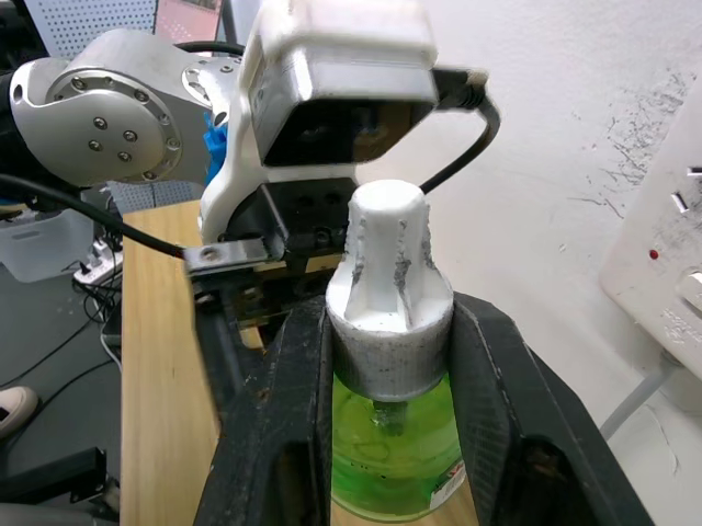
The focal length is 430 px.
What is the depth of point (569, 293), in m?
0.306
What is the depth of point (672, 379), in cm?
24.0
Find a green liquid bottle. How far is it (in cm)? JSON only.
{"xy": [398, 465], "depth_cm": 10.3}
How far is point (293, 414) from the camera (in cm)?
6.2
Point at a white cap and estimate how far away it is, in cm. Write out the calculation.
Pixel: (388, 295)
Opposite edges: (375, 182), (402, 400)
Size in pixels = √((402 - 375)² + (400 - 182)²) = 220 px
Physical size ≈ 4.5 cm
Distance = focal length · physical size / size in pixels = 430 · 4.5 / 220 = 8.8 cm
